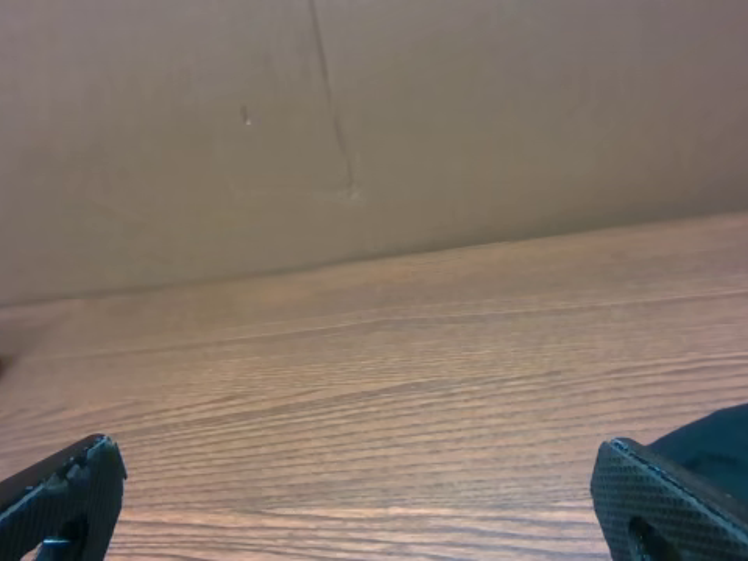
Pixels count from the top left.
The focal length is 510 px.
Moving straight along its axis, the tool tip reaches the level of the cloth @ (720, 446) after 6.1 inches.
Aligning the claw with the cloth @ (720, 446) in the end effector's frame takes 8.3 inches to the right and 5.4 inches down.
